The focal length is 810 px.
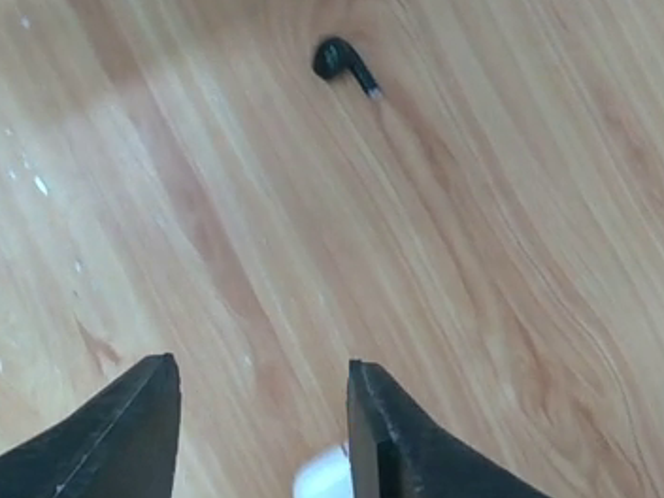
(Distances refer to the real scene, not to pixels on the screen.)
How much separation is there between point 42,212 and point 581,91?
234 mm

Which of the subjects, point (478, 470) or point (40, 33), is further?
point (40, 33)

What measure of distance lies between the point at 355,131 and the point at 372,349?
0.093m

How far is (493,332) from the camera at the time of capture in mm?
342

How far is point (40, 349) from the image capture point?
340 mm

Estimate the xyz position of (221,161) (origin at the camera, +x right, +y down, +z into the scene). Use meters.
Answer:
(-0.047, -0.037, 0.344)

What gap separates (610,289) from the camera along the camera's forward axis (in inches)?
13.52

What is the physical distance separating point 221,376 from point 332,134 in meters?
0.112

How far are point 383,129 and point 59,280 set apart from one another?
6.00 inches

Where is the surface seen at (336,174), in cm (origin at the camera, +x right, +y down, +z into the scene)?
(0.1, -3.1, 34.4)

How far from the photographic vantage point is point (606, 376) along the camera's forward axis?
13.46 inches

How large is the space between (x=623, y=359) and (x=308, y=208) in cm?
14.6

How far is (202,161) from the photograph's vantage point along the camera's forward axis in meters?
0.344

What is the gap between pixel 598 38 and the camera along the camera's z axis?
348 mm

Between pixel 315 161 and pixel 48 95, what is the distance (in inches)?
4.67

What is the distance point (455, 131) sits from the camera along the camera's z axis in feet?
1.134

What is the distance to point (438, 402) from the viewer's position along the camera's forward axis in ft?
1.118

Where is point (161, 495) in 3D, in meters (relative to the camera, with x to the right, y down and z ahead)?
(-0.028, 0.040, 0.129)

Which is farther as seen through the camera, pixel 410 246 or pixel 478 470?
pixel 410 246

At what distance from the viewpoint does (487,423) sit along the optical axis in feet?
1.118

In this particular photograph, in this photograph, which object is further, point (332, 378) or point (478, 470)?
point (332, 378)
